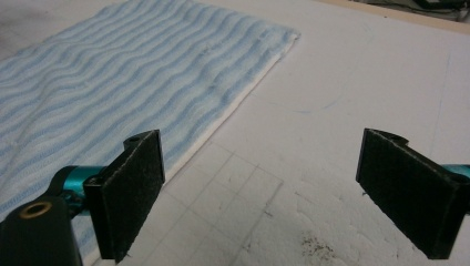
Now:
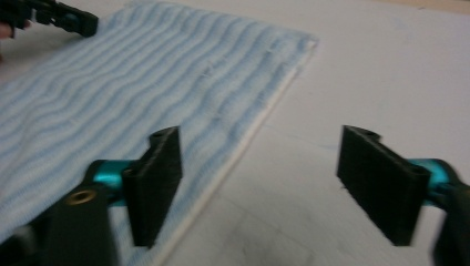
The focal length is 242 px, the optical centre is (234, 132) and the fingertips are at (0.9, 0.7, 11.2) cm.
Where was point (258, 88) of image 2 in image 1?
[248, 67]
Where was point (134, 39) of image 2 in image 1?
[141, 23]
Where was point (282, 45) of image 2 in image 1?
[269, 36]
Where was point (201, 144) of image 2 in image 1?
[198, 104]
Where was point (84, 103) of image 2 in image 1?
[96, 70]
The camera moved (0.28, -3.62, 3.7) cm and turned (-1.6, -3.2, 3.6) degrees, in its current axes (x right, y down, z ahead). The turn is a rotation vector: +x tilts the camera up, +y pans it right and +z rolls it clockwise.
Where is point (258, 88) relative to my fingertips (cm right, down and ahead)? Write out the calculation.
In image 1: (248, 67)
Lens distortion: small
Corrected for the turn = (248, 67) rotated by (1.6, 3.2, -3.6) degrees = (257, 58)
Disparity in y = 58 - 88 = -30 px
Pixels from centre = 58 - 132 = -74 px
Depth = (focal length * move down - pixels from centre * move ahead) / disparity = (242 * (-3.62) - (-74) * 3.7) / (-30) = (-876.04 - (-273.8)) / (-30) = -602.24 / (-30) = 20.1 cm
Right of the camera = (x - centre x) * depth / focal length = (258 - 234) * 20.1 / 242 = 2.0 cm
Down from the camera = (y - centre y) * depth / focal length = (88 - 132) * 20.1 / 242 = -3.7 cm
From the fingertips = (right, down, depth) - fingertips = (2.0, -3.7, 20.1) - (0.9, 0.7, 11.2) = (1.1, -4.4, 8.9) cm
Between the fingers? no
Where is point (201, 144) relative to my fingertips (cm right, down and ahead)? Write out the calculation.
In image 1: (198, 104)
Lens distortion: small
Corrected for the turn = (198, 104) rotated by (1.6, 3.2, -3.6) degrees = (210, 99)
Disparity in y = 99 - 144 = -45 px
Pixels from centre = 99 - 132 = -33 px
Depth = (focal length * move down - pixels from centre * move ahead) / disparity = (242 * (-3.62) - (-33) * 3.7) / (-45) = (-876.04 - (-122.1)) / (-45) = -753.94 / (-45) = 16.8 cm
Right of the camera = (x - centre x) * depth / focal length = (201 - 234) * 16.8 / 242 = -2.3 cm
Down from the camera = (y - centre y) * depth / focal length = (144 - 132) * 16.8 / 242 = 0.8 cm
From the fingertips = (right, down, depth) - fingertips = (-2.3, 0.8, 16.8) - (0.9, 0.7, 11.2) = (-3.2, 0.1, 5.6) cm
Between the fingers? no
